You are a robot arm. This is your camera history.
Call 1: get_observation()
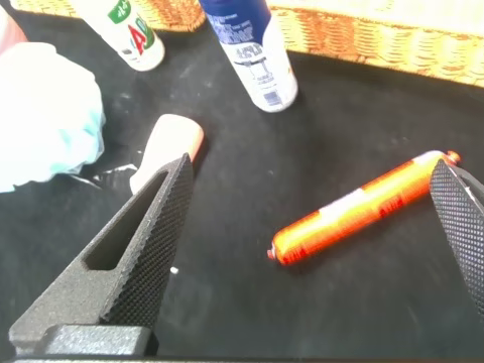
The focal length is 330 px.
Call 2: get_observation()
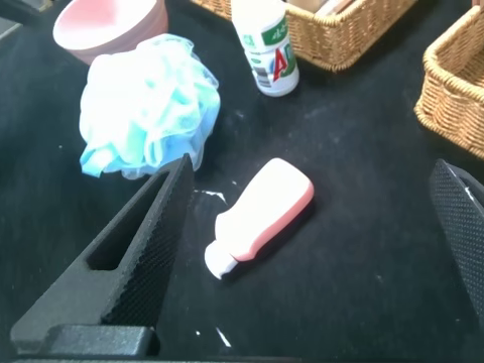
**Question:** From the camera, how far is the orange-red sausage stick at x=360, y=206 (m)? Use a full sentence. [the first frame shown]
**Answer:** Measured from the camera, the orange-red sausage stick at x=360, y=206 is 0.270 meters away.

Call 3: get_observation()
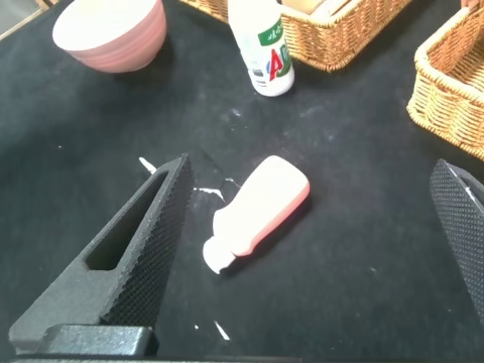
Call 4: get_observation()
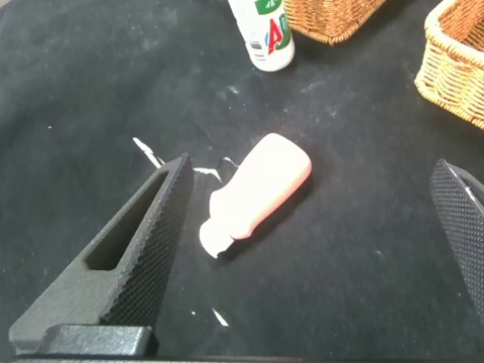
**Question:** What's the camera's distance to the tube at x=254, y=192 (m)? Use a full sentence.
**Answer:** Along the camera's viewing axis, the tube at x=254, y=192 is 0.277 meters out.

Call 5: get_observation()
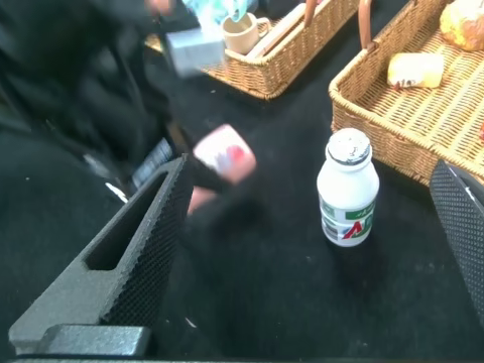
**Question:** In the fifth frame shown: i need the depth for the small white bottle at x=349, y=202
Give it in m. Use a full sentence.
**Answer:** In camera coordinates, the small white bottle at x=349, y=202 has a depth of 0.261 meters.

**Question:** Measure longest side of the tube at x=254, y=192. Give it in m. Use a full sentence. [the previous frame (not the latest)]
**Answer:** In the real world, the longest dimension of the tube at x=254, y=192 is about 0.116 meters.

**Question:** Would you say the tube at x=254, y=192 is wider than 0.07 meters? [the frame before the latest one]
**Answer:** Nope

